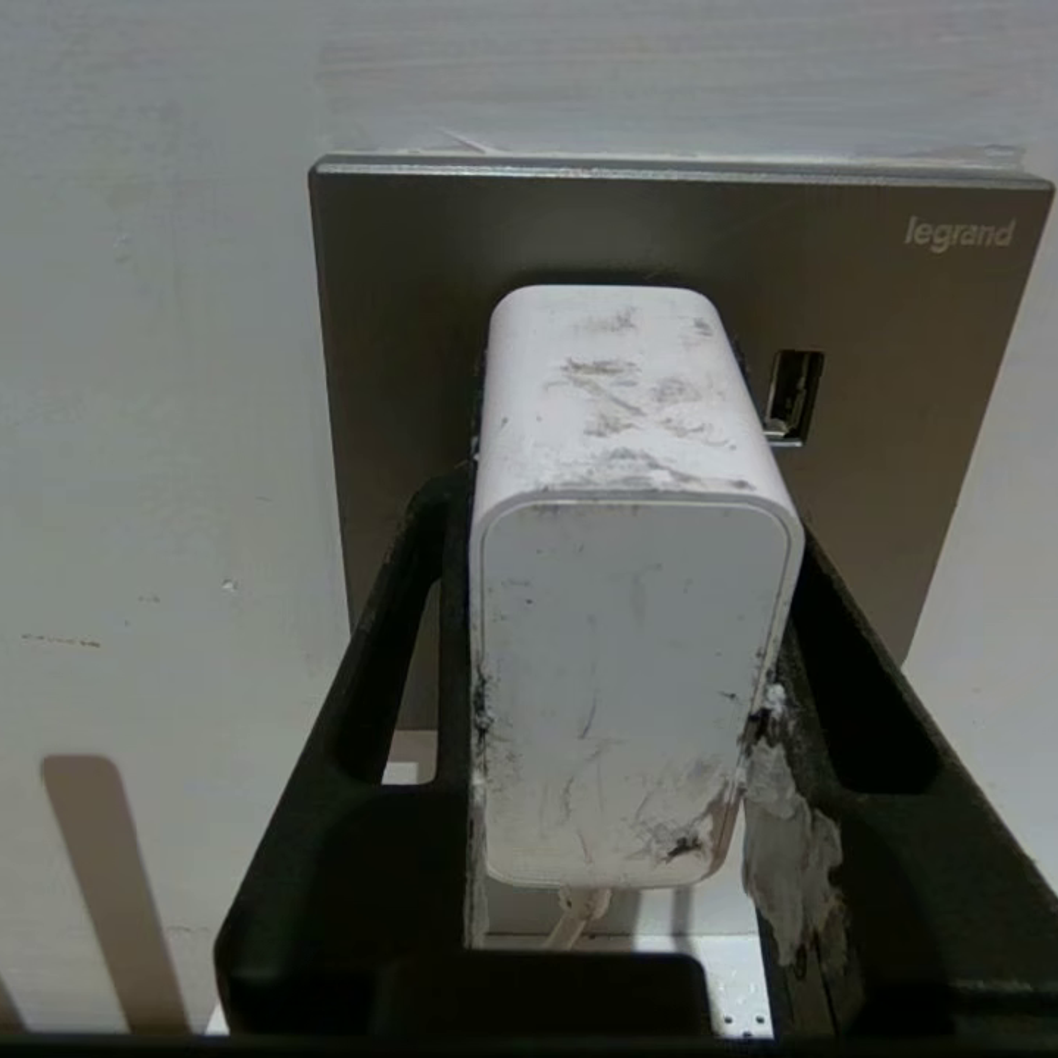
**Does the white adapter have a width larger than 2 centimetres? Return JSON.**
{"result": true}

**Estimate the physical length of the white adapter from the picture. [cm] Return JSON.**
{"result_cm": 7.3}

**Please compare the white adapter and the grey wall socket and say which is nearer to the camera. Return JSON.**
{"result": "white adapter"}

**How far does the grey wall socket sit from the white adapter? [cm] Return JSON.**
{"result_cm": 5.9}

